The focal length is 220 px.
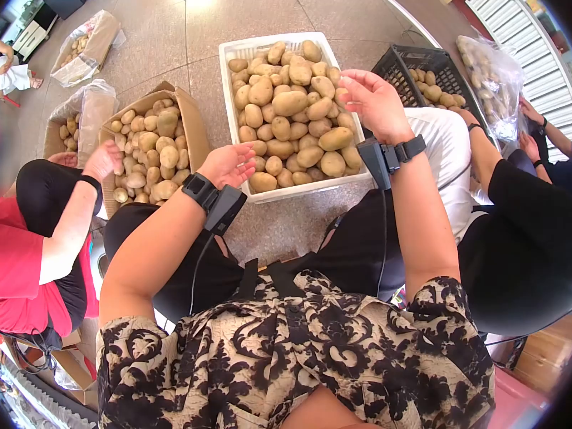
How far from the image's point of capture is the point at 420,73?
663mm

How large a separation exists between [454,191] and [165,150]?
712mm

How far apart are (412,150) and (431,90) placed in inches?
24.94

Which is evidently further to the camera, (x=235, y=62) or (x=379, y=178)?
(x=235, y=62)

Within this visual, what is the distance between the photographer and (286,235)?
771mm

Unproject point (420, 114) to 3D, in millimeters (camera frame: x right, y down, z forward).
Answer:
(332, -240, 426)

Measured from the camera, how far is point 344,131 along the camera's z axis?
453 millimetres

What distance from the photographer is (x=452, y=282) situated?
8.75 inches

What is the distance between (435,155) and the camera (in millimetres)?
400

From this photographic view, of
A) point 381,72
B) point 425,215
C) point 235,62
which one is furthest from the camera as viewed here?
point 381,72

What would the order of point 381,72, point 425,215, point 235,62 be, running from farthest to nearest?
point 381,72
point 235,62
point 425,215

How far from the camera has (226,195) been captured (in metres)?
0.288

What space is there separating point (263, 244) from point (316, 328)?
0.554 meters

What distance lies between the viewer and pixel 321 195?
778 millimetres

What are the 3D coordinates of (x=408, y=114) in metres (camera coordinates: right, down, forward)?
(0.312, -0.249, 0.452)

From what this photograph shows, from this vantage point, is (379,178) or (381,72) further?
(381,72)

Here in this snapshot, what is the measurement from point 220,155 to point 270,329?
25.5 centimetres

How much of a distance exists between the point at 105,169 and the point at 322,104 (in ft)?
1.902

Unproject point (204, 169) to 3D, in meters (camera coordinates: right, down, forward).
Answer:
(-0.118, -0.066, 0.304)

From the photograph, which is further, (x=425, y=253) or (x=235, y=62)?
(x=235, y=62)

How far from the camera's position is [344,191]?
0.788m

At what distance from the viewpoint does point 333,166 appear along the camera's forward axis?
1.630 feet

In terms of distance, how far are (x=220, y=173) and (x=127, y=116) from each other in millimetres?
536
